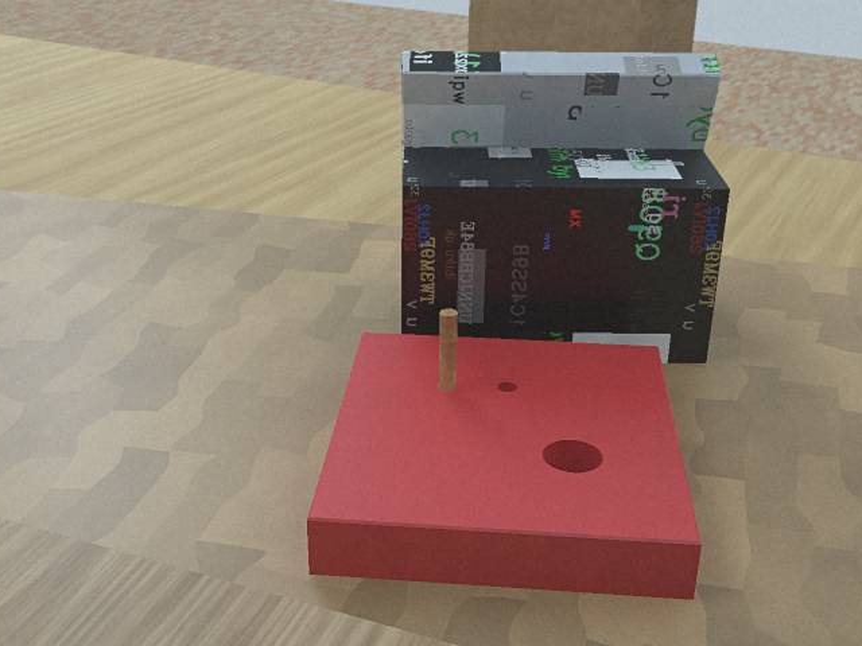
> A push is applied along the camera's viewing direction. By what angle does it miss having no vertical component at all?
26 degrees.
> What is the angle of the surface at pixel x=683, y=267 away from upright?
0 degrees.
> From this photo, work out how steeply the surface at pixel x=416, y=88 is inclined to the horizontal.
70 degrees.
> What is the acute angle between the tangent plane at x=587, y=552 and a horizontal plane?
90 degrees.
